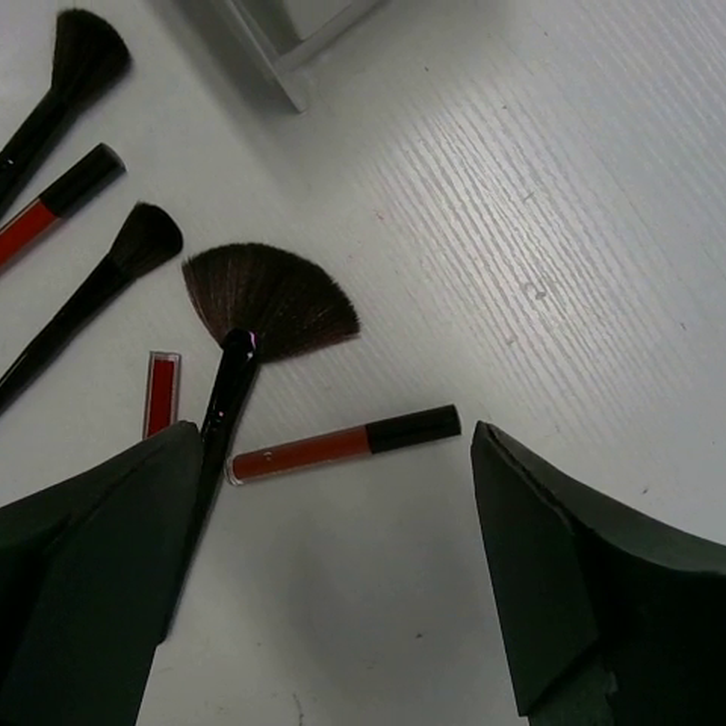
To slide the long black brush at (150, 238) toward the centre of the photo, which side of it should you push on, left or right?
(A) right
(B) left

B

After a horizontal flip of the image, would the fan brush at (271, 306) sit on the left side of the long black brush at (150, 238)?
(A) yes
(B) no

A

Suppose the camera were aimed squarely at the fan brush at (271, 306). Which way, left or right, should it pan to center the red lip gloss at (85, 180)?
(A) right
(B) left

B

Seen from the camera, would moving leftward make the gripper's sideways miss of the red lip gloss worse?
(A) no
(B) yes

A

